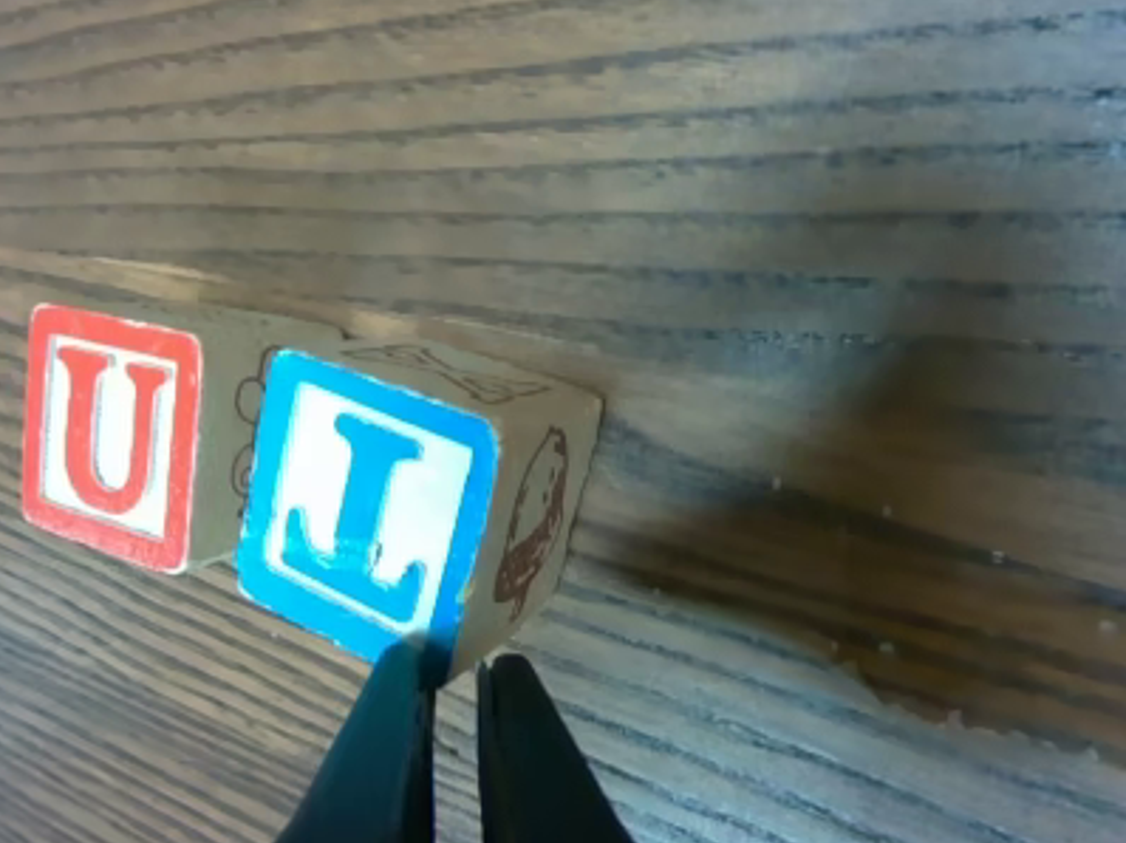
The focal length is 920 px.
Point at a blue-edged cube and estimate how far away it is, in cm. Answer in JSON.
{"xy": [420, 442], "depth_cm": 9.4}
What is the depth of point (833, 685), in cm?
10.8
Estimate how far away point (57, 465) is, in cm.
12.1
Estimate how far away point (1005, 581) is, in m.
0.099
